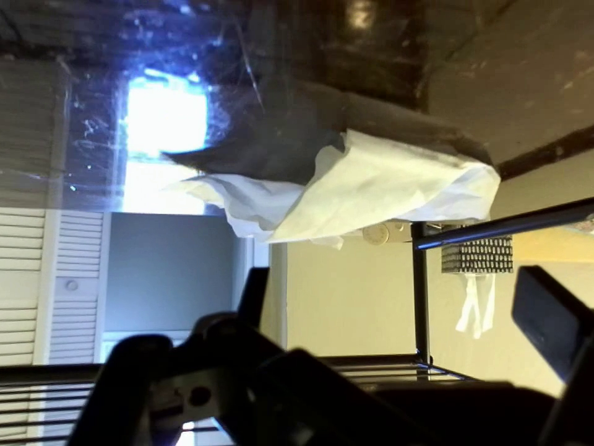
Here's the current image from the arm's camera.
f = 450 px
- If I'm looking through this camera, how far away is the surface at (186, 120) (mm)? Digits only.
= 206
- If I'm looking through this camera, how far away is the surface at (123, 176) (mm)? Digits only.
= 311
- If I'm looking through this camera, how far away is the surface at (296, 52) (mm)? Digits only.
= 146
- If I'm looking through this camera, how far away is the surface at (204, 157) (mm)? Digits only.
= 263
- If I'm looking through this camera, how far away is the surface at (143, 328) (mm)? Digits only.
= 2203
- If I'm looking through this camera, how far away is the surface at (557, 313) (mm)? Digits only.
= 131
